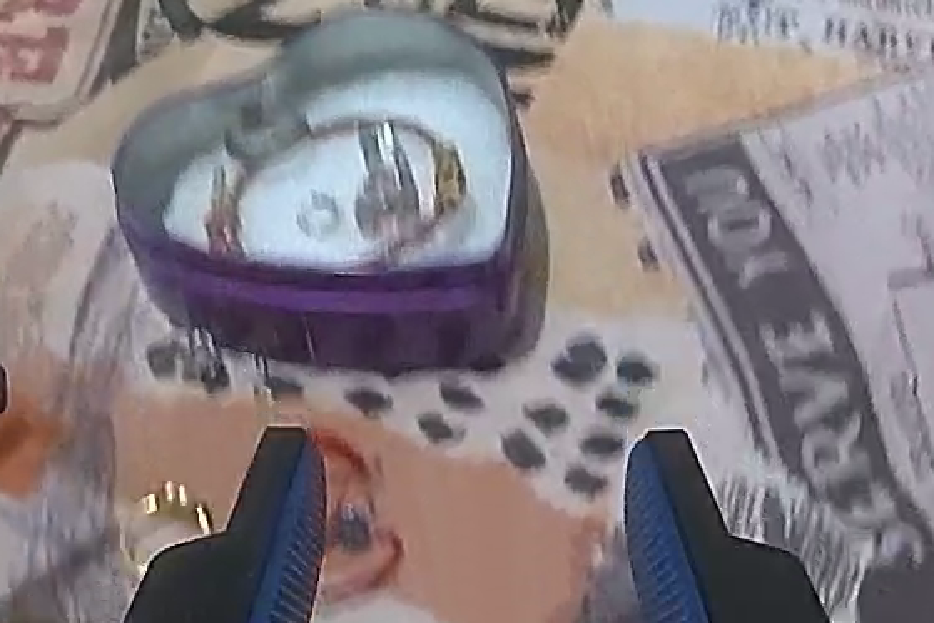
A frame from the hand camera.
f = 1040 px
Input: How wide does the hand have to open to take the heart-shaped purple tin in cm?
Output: Around 9.8 centimetres.
